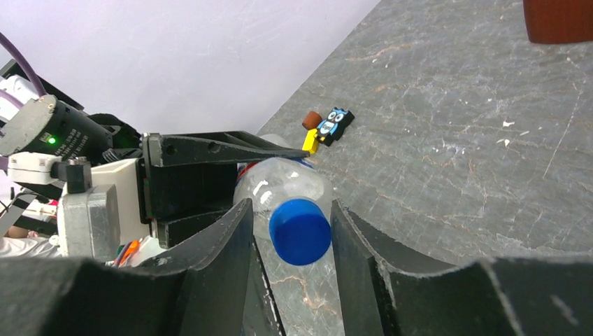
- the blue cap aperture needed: 0.03m
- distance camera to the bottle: 0.19m
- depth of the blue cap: 0.14m
